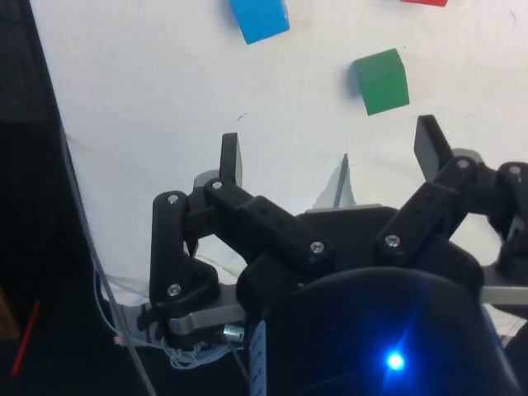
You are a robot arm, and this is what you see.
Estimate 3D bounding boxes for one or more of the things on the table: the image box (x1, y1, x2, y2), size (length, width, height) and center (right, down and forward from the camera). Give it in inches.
1. green cube: [354, 49, 410, 116], [2.0, 2.0, 2.0], [5.4, -5.5, 23.5] in

